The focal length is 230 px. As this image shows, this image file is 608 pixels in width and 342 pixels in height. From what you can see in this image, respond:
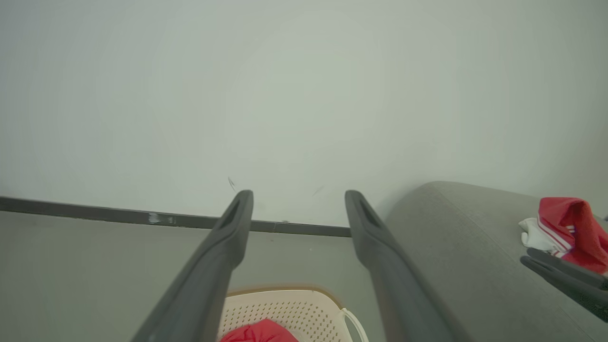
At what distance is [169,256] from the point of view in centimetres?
57.7

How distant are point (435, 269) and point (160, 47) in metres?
0.779

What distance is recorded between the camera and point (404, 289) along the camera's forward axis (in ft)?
0.202

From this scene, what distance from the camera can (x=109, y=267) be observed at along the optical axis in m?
0.509

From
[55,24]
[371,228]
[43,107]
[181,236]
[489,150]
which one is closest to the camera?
[371,228]

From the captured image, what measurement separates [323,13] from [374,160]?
1.304 feet

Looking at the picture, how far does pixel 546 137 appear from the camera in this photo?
2.465 ft

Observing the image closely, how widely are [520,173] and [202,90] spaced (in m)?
1.083

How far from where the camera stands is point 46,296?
419mm

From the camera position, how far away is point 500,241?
481 millimetres

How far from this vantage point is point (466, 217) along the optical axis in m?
0.550

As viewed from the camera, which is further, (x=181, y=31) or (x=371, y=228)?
(x=181, y=31)

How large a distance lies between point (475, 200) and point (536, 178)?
1.793 ft

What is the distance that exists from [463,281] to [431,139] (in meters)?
0.369

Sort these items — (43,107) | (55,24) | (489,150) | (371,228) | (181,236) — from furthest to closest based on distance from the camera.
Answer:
(489,150)
(181,236)
(43,107)
(55,24)
(371,228)

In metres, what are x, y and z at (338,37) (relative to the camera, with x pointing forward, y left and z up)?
(0.473, -0.072, 0.263)

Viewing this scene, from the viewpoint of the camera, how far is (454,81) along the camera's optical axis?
57.5 centimetres

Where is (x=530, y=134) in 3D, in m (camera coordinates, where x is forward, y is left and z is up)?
(0.728, -0.738, 0.104)

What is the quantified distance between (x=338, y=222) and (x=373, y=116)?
382 mm

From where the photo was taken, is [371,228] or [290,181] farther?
[290,181]

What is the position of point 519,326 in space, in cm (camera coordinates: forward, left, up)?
(40.0, -39.5, -29.2)

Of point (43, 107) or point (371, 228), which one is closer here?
point (371, 228)

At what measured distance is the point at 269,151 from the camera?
0.596 meters
